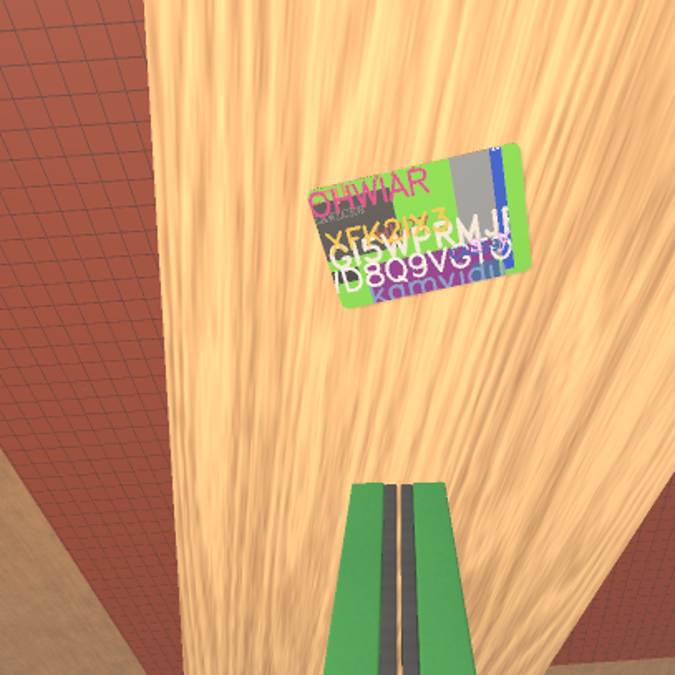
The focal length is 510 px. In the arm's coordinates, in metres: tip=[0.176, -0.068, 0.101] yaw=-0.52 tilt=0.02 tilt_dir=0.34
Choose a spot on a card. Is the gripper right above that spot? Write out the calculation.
Card: pixel (425, 226)
Where the gripper would land: (392, 257)
Gap right in the image ≈ 0.013 m
Gap up in the image ≈ 0.013 m
Image right, in the arm's axes = (cos(yaw), sin(yaw)) = (cos(-0.52), sin(-0.52)) = (0.868, -0.497)
Image up, in the arm's axes = (-sin(yaw), cos(yaw)) = (0.497, 0.868)
Move = gap right · image right + gap up · image up = 0.013 · (0.868, -0.497) + 0.013 · (0.497, 0.868) = (0.018, 0.005) m
Goal = tip + move = (0.176, -0.068) + (0.018, 0.005) = (0.194, -0.063) m
Length of the move = √(0.018² + 0.005²) = 0.019 m
Lined up (within 0.02 m)? 0.019 < 0.02, so yes
